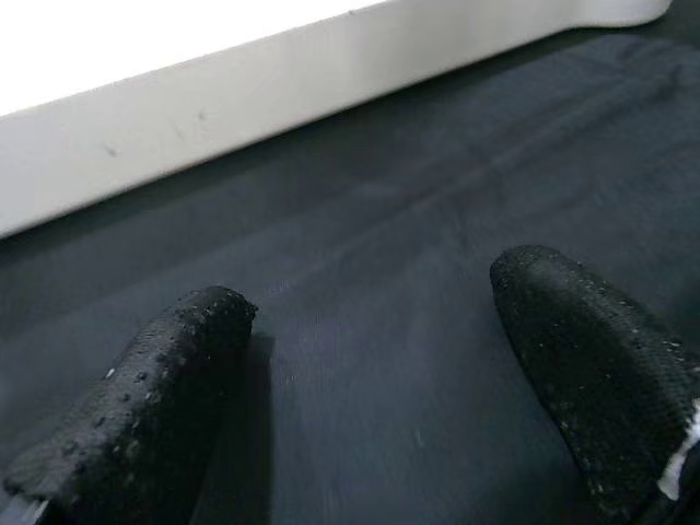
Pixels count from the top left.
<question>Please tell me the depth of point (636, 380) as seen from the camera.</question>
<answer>6.2 centimetres</answer>
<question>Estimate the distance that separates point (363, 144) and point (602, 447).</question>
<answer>12.4 centimetres</answer>
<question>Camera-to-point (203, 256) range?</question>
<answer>13.5 centimetres</answer>
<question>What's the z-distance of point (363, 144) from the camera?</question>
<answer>16.4 centimetres</answer>
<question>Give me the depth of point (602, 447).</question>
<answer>6.9 centimetres</answer>
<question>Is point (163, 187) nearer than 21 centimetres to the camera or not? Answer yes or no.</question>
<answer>yes</answer>
